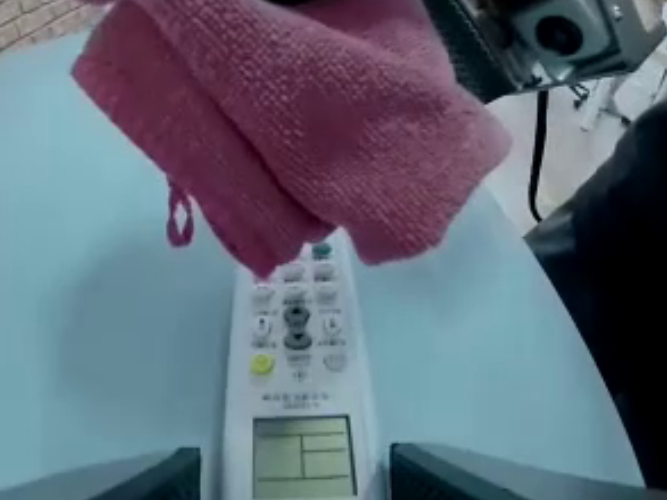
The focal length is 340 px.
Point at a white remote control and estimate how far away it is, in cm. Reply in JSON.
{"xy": [303, 414], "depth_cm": 10.7}
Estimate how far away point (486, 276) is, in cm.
16.4
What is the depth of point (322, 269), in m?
0.14
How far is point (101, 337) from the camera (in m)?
0.14
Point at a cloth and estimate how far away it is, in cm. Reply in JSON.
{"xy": [285, 94], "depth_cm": 6.6}
